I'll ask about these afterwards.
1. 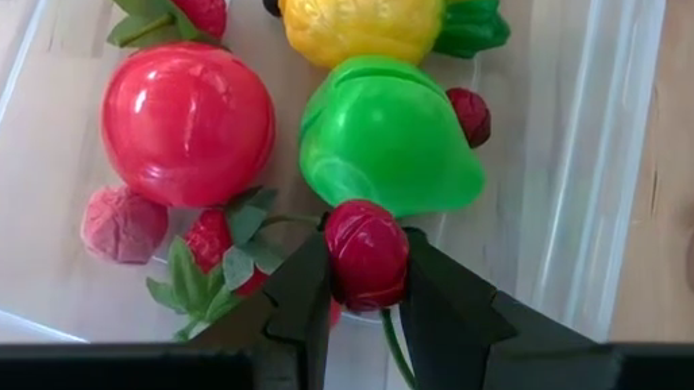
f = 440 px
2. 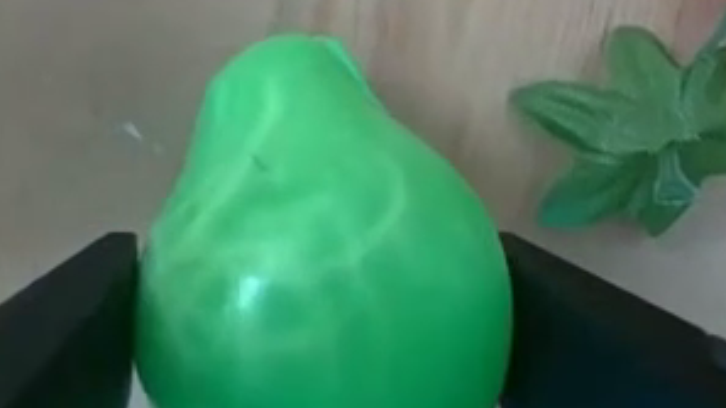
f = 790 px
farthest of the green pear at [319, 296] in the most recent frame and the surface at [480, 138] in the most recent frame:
The surface at [480, 138] in the most recent frame.
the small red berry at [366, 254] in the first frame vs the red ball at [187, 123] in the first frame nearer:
The small red berry.
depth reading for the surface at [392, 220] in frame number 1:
95 millimeters.
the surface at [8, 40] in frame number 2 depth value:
122 millimeters.
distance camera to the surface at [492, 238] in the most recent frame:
99 millimeters.
